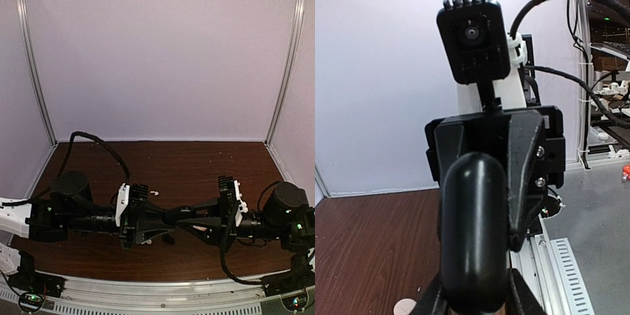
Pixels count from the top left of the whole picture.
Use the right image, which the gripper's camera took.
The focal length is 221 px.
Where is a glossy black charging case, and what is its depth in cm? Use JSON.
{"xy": [475, 230], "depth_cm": 7.0}
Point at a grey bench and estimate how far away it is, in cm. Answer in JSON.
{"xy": [614, 223], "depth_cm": 43.7}
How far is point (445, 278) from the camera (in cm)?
6.5
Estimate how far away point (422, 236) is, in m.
0.51
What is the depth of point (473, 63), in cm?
12.0
